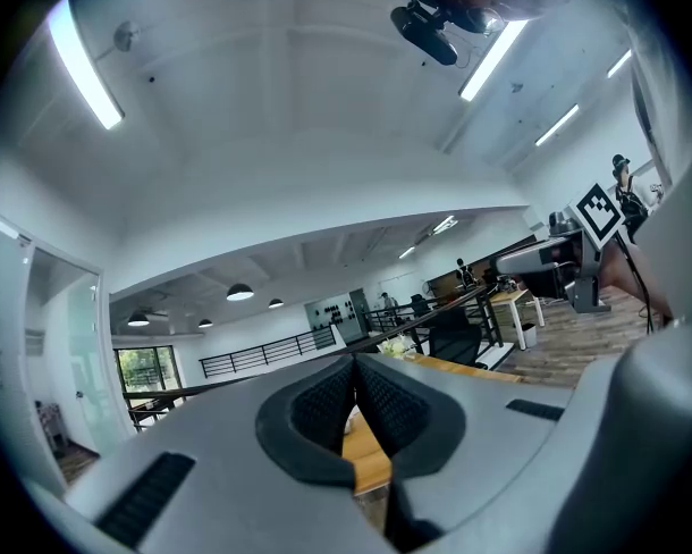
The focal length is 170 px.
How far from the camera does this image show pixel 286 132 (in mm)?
2051

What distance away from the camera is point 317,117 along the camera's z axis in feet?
6.447

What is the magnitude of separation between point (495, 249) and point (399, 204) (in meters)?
5.797

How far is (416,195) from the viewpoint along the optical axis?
2.330 metres

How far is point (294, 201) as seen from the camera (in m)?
1.925

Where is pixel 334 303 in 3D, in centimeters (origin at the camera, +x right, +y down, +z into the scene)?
(-61.6, 138.0, 877.3)

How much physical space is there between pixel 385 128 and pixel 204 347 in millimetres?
10523

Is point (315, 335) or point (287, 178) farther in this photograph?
point (315, 335)

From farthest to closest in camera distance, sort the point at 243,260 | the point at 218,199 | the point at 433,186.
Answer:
the point at 243,260, the point at 433,186, the point at 218,199

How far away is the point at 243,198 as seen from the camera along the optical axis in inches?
71.69

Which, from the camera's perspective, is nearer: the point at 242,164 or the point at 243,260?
the point at 242,164

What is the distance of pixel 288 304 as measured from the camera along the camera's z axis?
25.767ft

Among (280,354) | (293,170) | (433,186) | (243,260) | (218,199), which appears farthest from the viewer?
(280,354)

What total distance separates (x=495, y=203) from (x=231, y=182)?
15.969ft

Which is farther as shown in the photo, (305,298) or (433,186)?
(305,298)

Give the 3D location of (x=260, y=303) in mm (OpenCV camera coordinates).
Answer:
(-3932, 1234, 7385)

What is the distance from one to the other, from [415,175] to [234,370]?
9867mm

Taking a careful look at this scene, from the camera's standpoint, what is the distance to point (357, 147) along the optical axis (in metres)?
2.374

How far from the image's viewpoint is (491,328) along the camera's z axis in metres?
2.281

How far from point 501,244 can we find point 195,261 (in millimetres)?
8273

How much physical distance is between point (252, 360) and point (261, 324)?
1.791 meters

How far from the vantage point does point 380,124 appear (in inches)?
89.91

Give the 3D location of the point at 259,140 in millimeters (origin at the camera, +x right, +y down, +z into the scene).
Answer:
(-1326, -2061, 2015)
